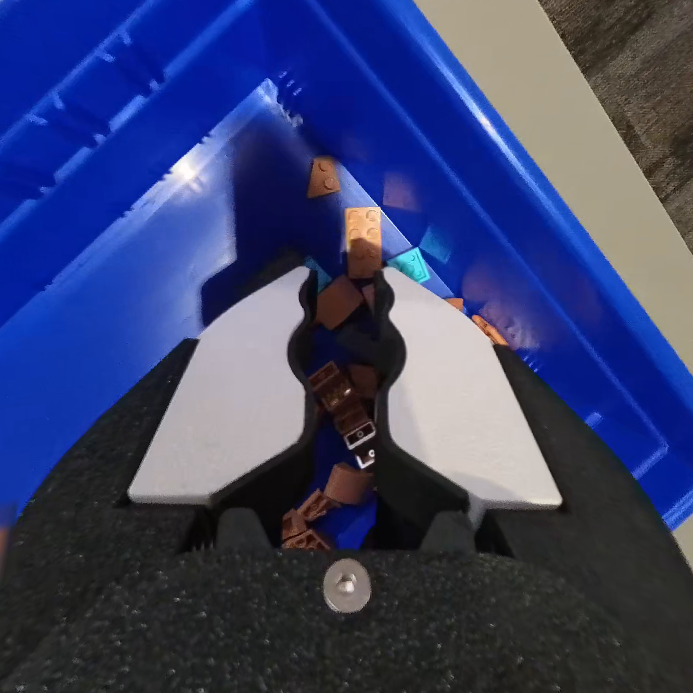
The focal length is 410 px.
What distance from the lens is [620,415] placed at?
150 millimetres

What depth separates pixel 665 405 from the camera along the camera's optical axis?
4.78 inches

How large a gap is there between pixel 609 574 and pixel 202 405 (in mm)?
69

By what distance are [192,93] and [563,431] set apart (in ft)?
0.491

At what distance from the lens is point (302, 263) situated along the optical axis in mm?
181

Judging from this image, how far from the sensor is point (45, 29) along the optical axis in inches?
3.10

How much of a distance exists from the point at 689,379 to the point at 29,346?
240 millimetres

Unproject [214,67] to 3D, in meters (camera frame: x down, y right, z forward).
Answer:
(-0.096, -0.045, 0.129)

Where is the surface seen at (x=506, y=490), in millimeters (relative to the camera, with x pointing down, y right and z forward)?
(22, 25, 69)

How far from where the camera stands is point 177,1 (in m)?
0.096

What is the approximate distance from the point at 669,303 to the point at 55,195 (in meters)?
0.280

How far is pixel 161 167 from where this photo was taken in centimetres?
16.0

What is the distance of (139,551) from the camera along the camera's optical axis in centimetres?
6.0

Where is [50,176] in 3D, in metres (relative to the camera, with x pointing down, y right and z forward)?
(-0.052, -0.090, 0.119)

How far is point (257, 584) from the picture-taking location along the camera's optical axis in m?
0.054

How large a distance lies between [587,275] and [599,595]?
0.071m

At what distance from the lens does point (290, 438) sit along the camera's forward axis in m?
0.075
